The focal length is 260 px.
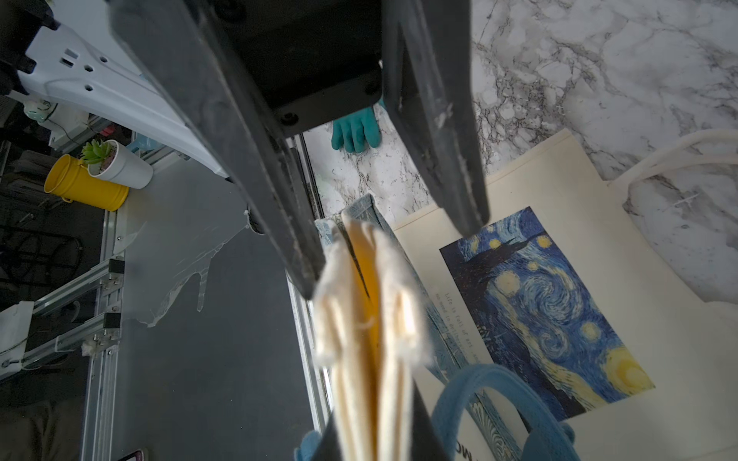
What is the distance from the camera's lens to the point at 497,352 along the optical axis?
1.106 ft

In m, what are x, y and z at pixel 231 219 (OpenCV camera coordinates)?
(-0.298, -0.019, 0.551)

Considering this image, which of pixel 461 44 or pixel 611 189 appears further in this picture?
pixel 611 189

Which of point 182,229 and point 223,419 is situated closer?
point 223,419

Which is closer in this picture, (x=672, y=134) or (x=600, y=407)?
(x=600, y=407)

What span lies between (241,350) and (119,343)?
1.070ft

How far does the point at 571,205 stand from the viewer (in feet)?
1.161

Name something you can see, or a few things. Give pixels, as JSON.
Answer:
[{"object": "blue handle", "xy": [483, 375]}]

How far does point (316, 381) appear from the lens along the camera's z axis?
40.0 centimetres

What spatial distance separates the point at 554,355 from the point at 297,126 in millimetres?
384

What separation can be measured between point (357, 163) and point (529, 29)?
15.00 inches

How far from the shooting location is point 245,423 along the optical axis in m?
0.415

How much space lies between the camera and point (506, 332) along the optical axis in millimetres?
342

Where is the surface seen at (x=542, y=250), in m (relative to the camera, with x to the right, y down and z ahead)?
(0.236, 0.027, 0.354)

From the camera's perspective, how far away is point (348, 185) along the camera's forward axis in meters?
0.488

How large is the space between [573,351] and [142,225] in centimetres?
88.4

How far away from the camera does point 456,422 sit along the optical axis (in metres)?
0.085

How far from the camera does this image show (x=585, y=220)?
0.344m
